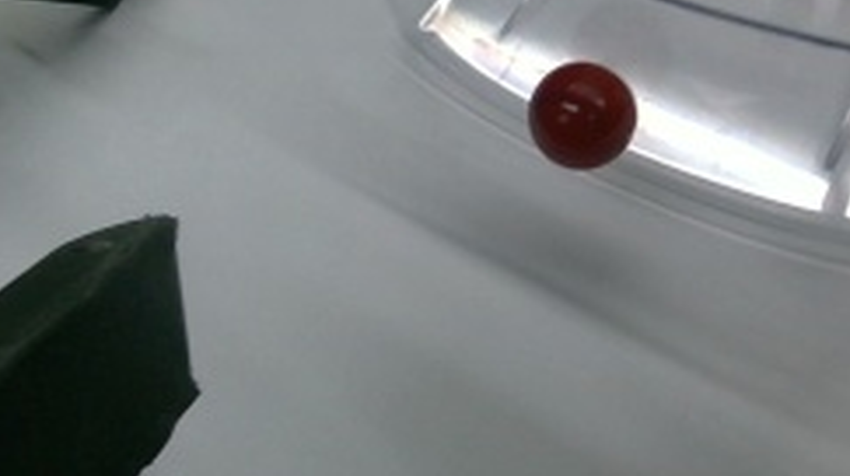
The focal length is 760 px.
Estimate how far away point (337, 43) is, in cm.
18.2
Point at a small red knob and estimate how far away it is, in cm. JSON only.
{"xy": [582, 106], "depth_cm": 11.7}
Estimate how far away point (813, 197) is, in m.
0.147
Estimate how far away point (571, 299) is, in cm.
14.1
